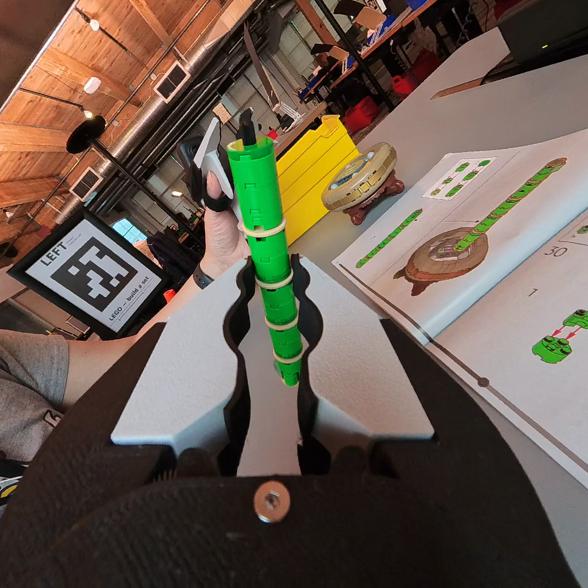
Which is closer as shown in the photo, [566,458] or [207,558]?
[207,558]

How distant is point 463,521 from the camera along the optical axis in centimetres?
5.0

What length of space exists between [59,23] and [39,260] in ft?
8.20

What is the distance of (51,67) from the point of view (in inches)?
132.40

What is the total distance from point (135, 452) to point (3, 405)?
41.3 cm

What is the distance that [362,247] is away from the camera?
13.65 inches

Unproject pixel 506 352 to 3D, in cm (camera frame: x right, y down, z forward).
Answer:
(10.3, 2.8, 15.8)

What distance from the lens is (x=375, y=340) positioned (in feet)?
0.29

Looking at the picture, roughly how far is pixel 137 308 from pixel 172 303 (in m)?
0.49

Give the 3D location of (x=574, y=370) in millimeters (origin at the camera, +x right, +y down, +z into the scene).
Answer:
(115, 31, 135)

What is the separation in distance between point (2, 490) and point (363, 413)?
38.4cm

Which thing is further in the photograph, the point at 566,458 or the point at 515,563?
the point at 566,458

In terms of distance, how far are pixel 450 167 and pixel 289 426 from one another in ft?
0.98

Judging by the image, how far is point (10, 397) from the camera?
0.34 metres

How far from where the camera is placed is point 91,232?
0.82m

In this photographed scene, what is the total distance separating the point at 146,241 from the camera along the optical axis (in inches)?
132.10

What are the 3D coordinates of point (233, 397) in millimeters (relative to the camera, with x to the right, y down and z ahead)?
(-14, 24, 72)

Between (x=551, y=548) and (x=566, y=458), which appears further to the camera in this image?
(x=566, y=458)

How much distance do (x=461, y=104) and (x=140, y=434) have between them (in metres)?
0.53

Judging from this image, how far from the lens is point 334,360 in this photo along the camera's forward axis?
0.270 ft

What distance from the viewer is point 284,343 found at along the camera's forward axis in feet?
0.53
